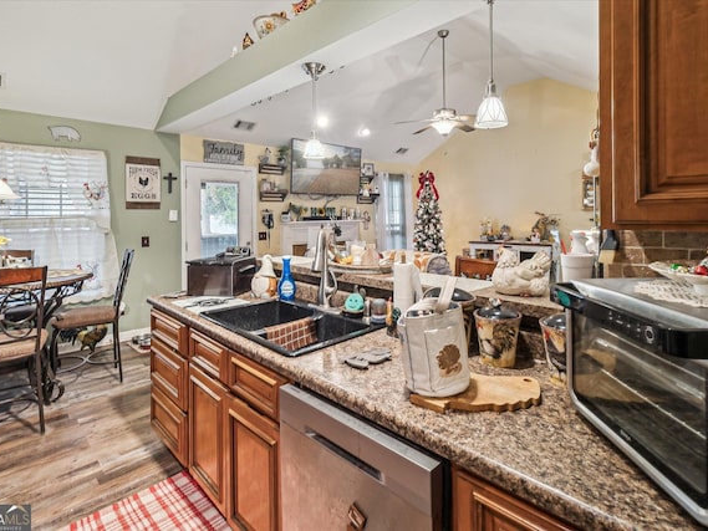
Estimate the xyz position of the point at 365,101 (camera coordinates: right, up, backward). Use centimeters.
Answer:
(15, 220, -555)

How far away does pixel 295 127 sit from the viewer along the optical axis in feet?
18.1

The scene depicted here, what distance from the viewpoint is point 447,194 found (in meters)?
7.47

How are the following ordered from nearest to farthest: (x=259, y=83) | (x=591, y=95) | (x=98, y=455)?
1. (x=98, y=455)
2. (x=259, y=83)
3. (x=591, y=95)

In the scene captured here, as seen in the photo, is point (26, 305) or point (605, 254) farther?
point (26, 305)

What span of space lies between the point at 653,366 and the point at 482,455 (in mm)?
343

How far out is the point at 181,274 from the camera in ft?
16.3

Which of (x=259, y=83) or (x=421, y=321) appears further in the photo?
(x=259, y=83)

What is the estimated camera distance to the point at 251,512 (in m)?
1.51

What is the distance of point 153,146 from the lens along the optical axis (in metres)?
4.64

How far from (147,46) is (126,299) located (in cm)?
258

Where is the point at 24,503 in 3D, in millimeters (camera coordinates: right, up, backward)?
(-1565, -1128, -1954)

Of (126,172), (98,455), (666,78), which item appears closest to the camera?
(666,78)

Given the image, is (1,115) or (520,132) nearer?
(1,115)

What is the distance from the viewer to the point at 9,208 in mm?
3779

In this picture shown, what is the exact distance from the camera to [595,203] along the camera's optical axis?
3.95 feet

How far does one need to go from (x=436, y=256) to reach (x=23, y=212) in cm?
381

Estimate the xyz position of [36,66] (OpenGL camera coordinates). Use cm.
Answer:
(-270, 169, -350)

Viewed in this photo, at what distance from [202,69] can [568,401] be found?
4.26m

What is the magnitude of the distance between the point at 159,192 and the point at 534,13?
4.13 metres

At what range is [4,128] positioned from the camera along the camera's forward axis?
377cm

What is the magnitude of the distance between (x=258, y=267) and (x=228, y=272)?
47cm

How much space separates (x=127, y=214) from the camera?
4.50 metres
